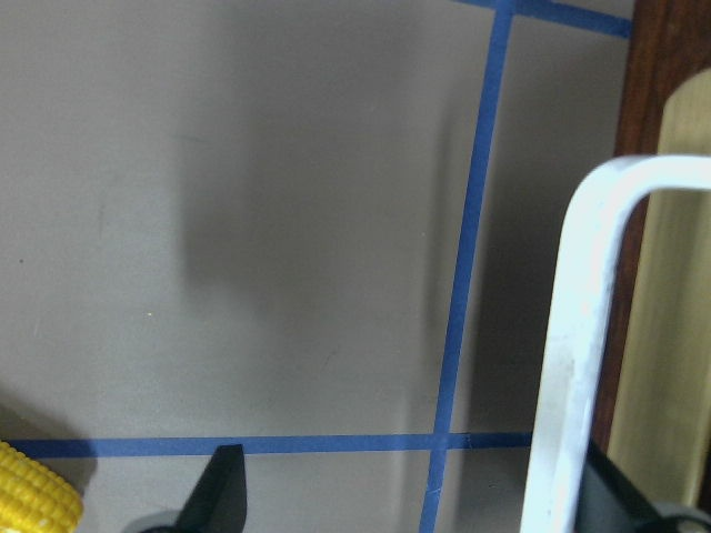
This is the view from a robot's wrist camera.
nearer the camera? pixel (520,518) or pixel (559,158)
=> Pixel (559,158).
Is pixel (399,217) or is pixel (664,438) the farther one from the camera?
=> Pixel (399,217).
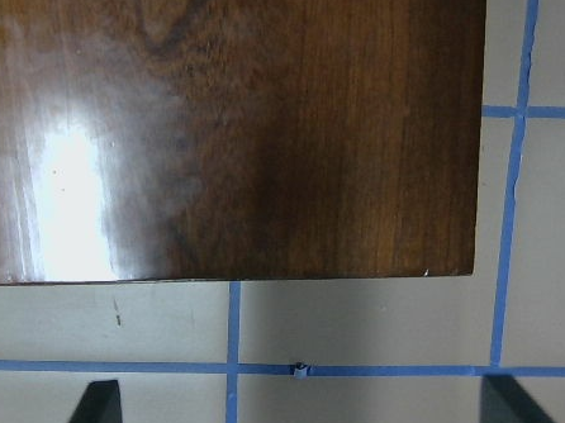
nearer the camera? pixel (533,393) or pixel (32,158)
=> Pixel (32,158).
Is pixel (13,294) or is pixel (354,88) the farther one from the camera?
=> Pixel (13,294).
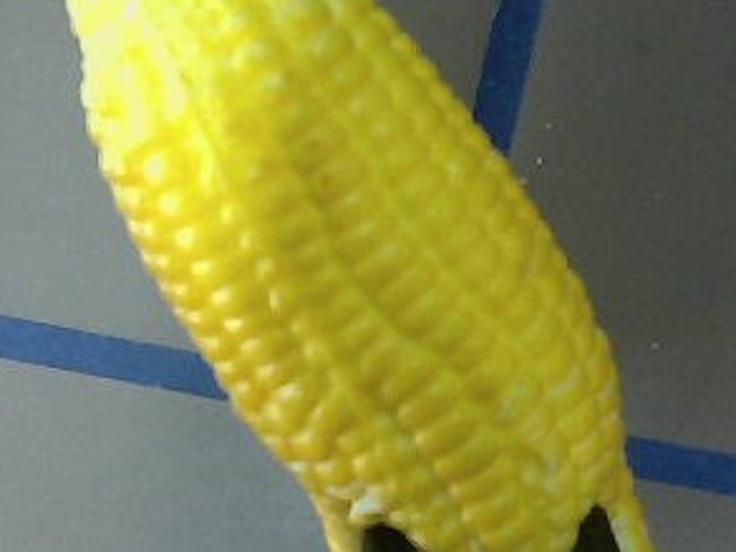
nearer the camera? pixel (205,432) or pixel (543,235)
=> Pixel (543,235).
